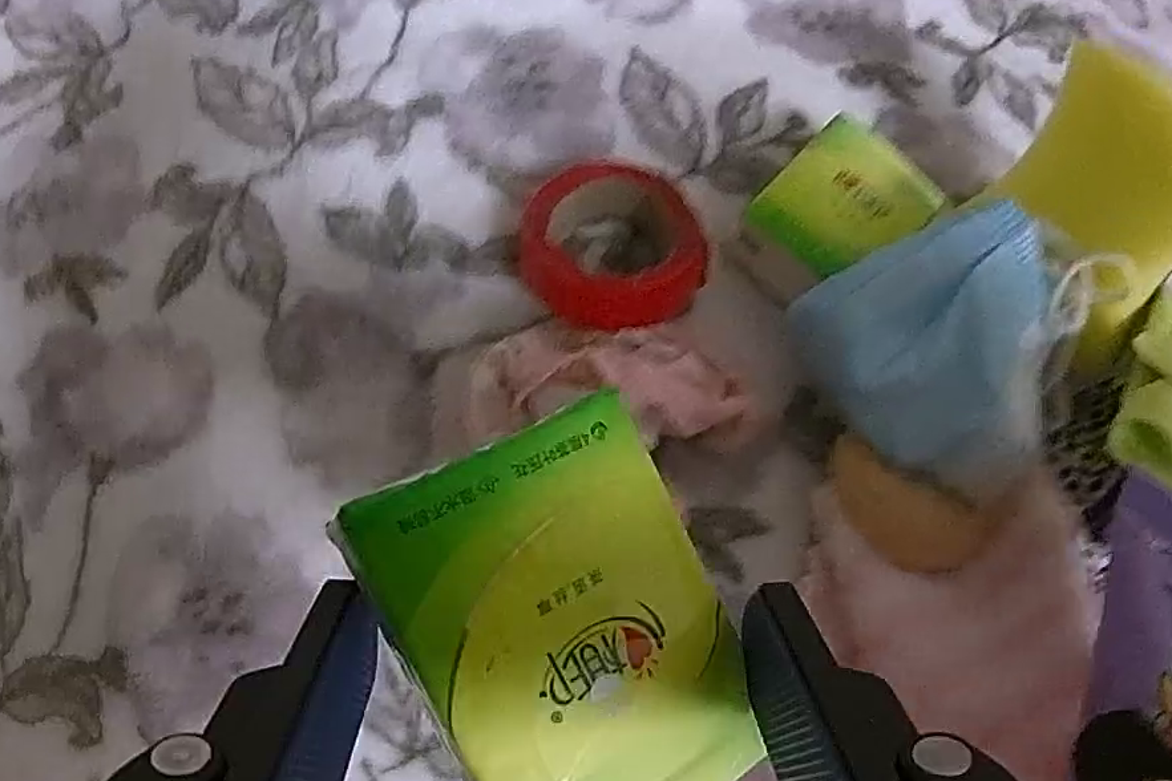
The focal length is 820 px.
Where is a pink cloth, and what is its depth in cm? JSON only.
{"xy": [677, 392], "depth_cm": 20.6}
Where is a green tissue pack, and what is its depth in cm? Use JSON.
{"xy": [544, 595], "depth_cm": 10.6}
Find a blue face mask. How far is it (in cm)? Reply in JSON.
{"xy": [928, 344], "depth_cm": 19.7}
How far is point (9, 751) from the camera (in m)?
0.18
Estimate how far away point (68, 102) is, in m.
0.25
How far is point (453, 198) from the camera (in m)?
0.25
